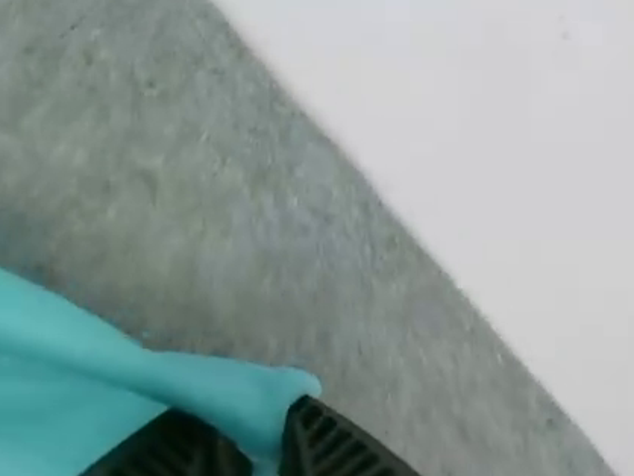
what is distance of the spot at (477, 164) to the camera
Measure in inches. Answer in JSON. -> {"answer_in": 14.1}
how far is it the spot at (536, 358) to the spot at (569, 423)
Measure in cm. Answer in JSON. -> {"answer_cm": 6.5}
